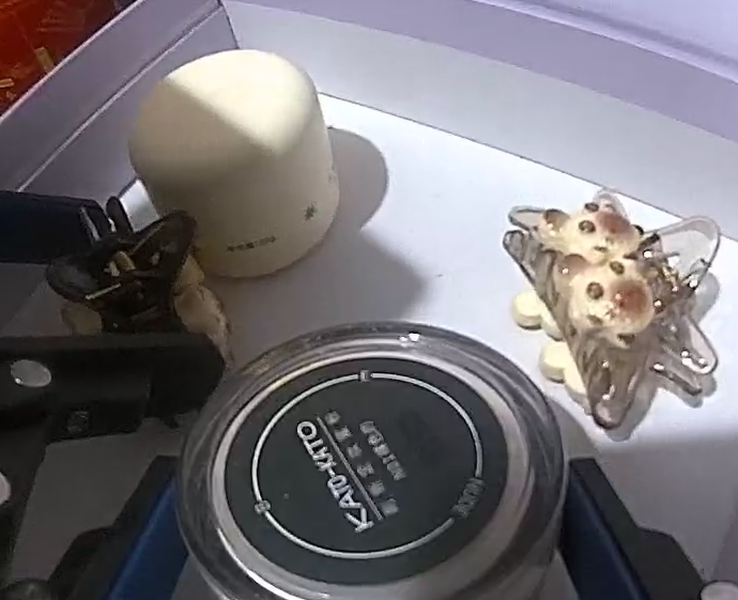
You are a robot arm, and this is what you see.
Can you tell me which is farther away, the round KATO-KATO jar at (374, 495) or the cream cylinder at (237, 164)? the cream cylinder
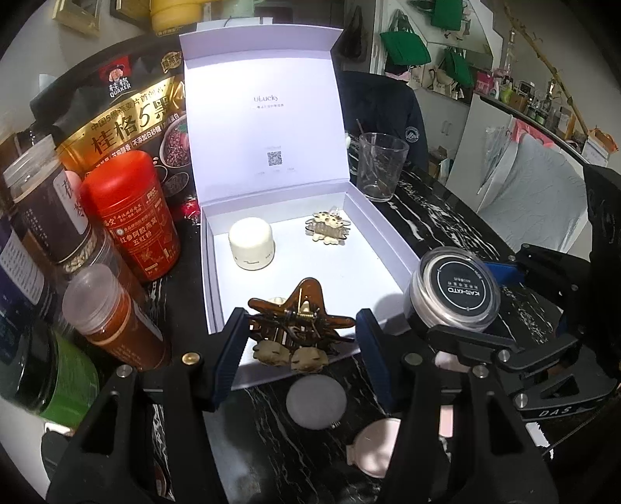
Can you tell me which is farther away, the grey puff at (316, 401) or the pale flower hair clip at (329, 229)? the pale flower hair clip
